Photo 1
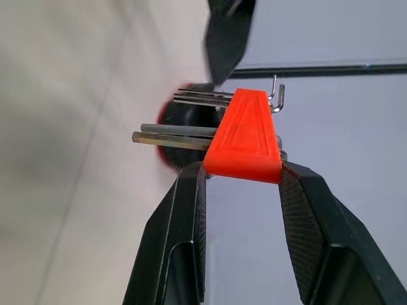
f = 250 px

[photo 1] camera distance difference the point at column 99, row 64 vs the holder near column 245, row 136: 144mm.
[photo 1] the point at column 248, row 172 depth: 92mm.
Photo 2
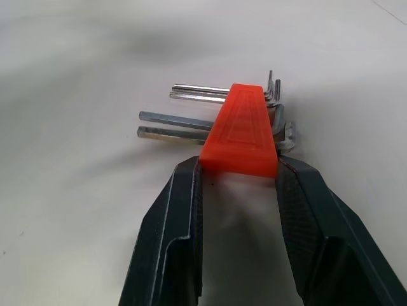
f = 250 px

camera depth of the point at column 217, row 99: 124mm.
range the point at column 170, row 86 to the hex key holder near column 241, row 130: 52mm.
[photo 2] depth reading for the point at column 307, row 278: 64mm.
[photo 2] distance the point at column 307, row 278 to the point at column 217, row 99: 86mm.
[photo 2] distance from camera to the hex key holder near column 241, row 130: 95mm.
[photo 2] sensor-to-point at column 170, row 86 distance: 129mm.
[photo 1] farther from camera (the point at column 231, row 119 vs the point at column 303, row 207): The point at column 231, row 119.
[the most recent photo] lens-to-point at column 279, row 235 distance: 88mm.
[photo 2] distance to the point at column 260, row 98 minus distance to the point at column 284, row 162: 25mm.
